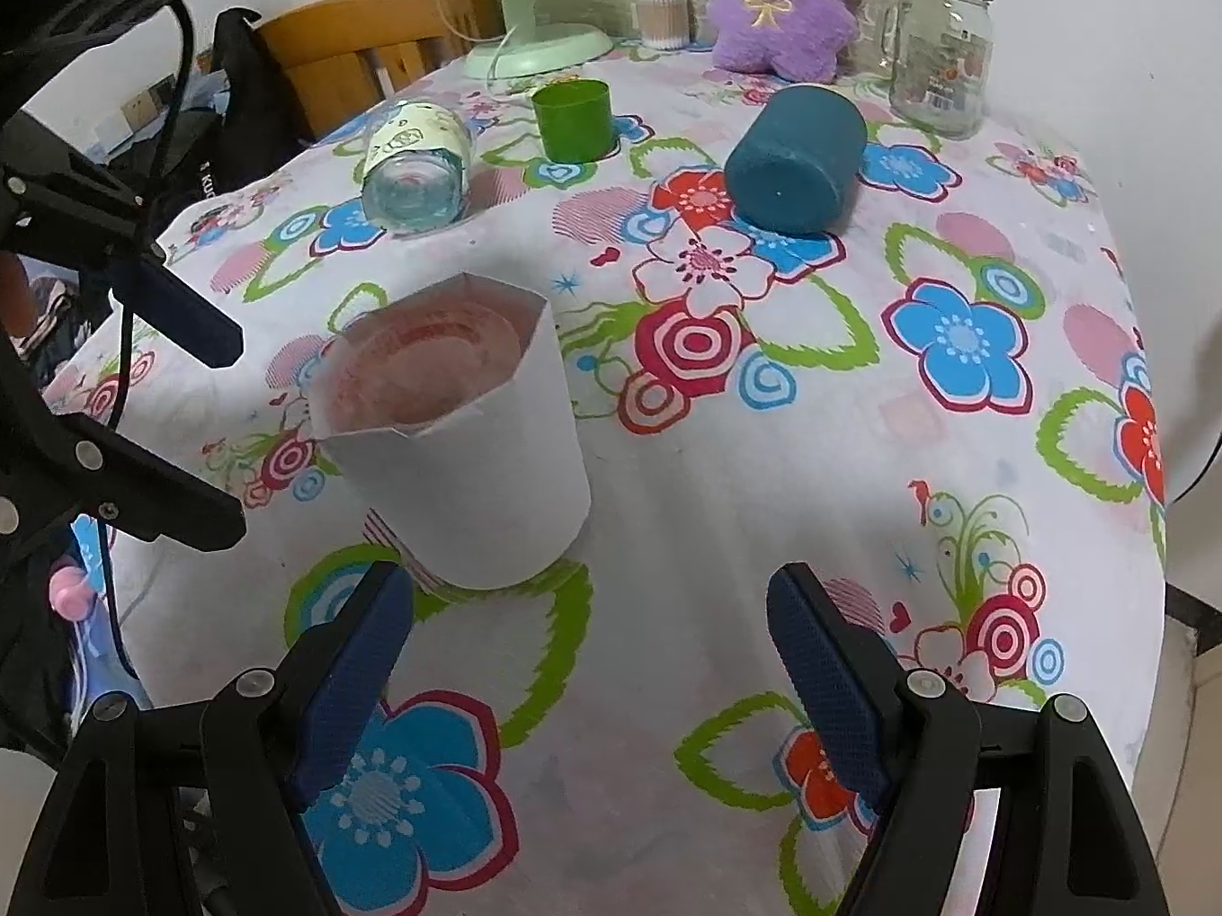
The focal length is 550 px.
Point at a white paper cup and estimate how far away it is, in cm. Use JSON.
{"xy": [468, 442], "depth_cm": 11.8}
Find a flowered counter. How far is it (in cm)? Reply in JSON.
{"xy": [998, 577], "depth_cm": 14.7}
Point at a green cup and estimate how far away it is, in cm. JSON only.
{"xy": [573, 120], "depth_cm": 32.0}
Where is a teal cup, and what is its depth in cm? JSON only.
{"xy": [800, 173], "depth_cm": 23.3}
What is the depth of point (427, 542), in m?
0.143
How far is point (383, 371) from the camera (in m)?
0.135
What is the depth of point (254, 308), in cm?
30.0
